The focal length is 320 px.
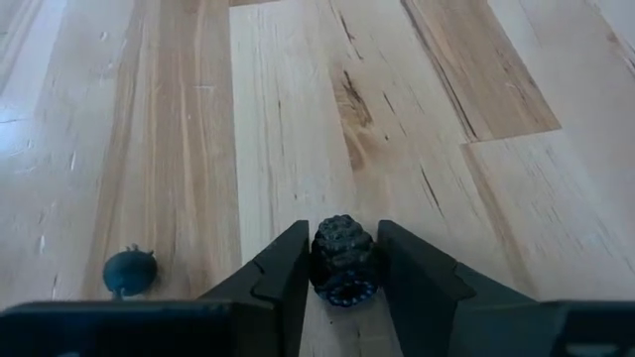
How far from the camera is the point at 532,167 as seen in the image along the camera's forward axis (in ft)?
0.402

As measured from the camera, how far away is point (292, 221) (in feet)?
0.381

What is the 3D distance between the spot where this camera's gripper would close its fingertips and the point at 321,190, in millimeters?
21

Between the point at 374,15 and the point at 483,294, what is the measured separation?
0.482 ft

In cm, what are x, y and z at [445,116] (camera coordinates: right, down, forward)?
(5.3, -2.7, 13.4)

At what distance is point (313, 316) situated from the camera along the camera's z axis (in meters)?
0.102

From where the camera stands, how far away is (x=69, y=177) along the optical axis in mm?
127

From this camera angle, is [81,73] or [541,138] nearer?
[541,138]

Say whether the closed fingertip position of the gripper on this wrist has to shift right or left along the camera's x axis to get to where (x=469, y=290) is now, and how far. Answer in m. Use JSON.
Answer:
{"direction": "right", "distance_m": 0.019}

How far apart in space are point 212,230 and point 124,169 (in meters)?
0.047

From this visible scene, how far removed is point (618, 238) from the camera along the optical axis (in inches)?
4.31

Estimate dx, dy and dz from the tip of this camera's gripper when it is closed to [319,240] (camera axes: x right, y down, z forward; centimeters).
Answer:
(-1.0, -0.1, -1.0)

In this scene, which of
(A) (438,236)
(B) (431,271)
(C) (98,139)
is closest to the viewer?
(B) (431,271)

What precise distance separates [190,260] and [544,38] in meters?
0.184

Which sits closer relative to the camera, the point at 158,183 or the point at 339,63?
the point at 158,183

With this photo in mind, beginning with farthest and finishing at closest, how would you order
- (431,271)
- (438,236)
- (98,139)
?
1. (98,139)
2. (438,236)
3. (431,271)

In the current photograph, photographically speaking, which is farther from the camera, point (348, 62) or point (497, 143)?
point (348, 62)

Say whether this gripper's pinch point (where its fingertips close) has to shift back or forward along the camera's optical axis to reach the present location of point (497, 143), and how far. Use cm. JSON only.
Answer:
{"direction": "forward", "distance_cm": 1.8}

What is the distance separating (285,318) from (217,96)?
0.360ft

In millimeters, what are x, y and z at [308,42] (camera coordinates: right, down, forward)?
(-6, -68, 156)

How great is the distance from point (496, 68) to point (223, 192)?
13.1 centimetres

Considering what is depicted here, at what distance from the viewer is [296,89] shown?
5.62 inches

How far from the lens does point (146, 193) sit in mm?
123

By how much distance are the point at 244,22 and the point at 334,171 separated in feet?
0.318

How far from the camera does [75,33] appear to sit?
16.4cm

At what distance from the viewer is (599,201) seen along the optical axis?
0.116m

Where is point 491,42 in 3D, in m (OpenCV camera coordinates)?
(0.082, -0.066, 0.151)
